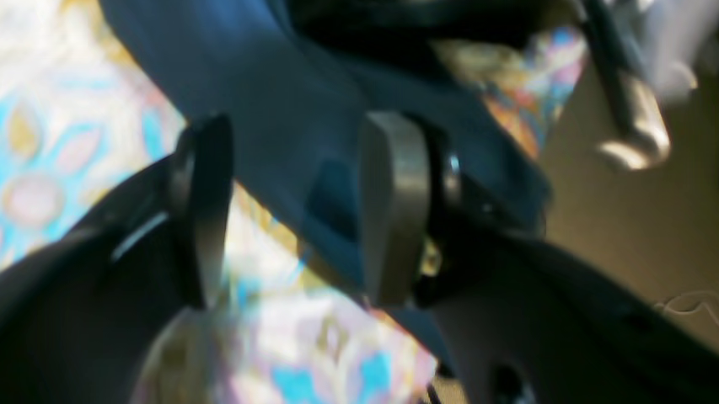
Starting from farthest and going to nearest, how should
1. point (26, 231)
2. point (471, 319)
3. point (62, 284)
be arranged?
point (26, 231) > point (471, 319) > point (62, 284)

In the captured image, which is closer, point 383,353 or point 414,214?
point 414,214

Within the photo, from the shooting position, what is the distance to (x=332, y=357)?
0.179 meters

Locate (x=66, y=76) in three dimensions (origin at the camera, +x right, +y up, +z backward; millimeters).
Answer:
(-102, 44, -146)

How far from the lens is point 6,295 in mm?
57

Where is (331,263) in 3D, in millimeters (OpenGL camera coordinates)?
(-12, -24, -184)

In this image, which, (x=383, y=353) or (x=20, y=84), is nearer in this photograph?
(x=20, y=84)

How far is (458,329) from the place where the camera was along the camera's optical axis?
3.59 inches

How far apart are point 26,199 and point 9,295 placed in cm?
10.0

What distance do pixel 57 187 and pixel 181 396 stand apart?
0.266 ft

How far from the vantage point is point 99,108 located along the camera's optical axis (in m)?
0.151

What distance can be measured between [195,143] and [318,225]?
3.63 inches

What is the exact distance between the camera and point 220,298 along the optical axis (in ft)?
0.534

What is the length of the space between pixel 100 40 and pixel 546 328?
165 millimetres

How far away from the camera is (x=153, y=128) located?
0.160m

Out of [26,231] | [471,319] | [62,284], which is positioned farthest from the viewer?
[26,231]

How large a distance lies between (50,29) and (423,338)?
0.184 metres

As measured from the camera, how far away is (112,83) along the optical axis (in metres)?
0.154

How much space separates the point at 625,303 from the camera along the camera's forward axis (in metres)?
0.066

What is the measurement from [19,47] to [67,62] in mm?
15

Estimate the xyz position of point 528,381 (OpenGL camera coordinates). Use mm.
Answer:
(25, -27, -73)

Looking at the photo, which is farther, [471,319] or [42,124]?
[42,124]

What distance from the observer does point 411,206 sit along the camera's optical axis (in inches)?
3.41
